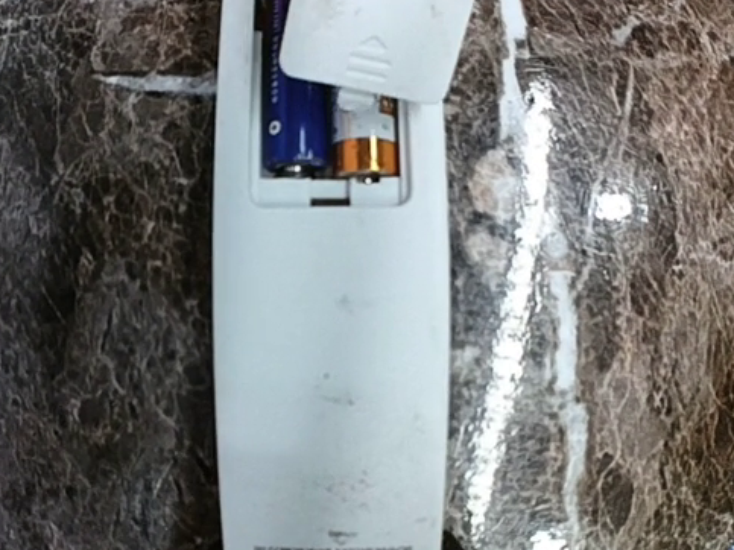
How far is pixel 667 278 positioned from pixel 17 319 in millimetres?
138

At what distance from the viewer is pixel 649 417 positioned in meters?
0.10

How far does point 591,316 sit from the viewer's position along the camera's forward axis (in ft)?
0.33

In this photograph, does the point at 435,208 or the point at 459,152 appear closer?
the point at 435,208

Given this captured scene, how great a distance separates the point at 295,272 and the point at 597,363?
0.07m

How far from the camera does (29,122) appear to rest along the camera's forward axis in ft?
0.30

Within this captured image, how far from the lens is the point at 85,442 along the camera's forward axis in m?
0.09

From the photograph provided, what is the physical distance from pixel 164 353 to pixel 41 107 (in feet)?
0.20

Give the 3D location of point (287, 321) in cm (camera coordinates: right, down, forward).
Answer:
(-1.1, 0.7, 7.4)

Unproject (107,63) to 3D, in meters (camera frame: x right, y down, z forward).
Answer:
(-0.054, -0.045, 0.094)

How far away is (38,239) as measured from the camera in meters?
0.09

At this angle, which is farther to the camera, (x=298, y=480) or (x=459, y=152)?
(x=459, y=152)

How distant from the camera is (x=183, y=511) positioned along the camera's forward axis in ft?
0.30

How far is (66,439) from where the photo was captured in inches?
3.58

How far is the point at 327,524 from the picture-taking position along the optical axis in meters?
0.07

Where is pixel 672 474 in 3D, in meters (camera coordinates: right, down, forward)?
(0.071, 0.045, 0.100)

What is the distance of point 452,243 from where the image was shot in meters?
0.10

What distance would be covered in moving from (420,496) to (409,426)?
1.1 cm

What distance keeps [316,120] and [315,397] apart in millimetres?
41
